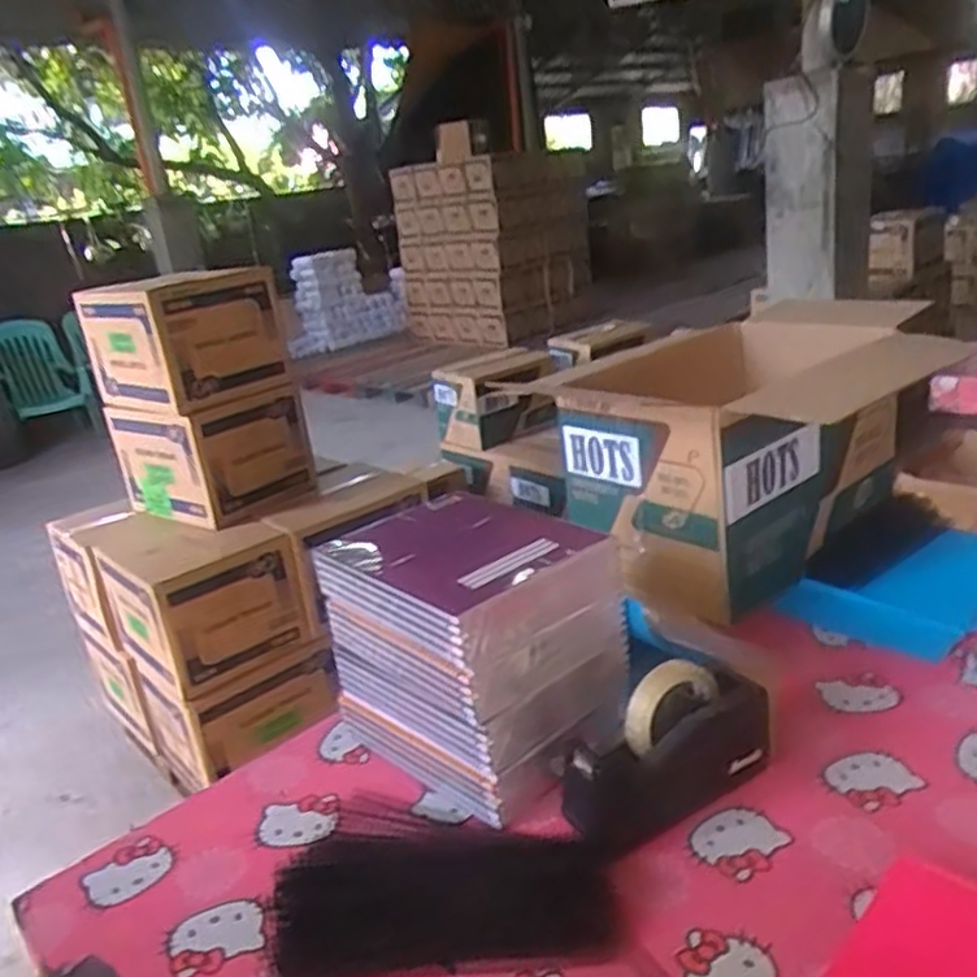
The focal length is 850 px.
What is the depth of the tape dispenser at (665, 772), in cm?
78.0
